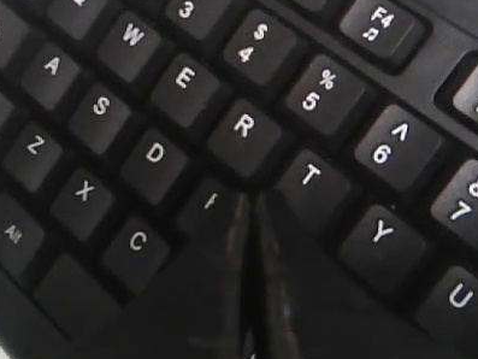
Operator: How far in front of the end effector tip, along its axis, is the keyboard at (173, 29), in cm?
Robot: 4.4 centimeters
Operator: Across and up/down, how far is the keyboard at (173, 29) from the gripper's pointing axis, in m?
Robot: Left by 0.019 meters, up by 0.038 meters
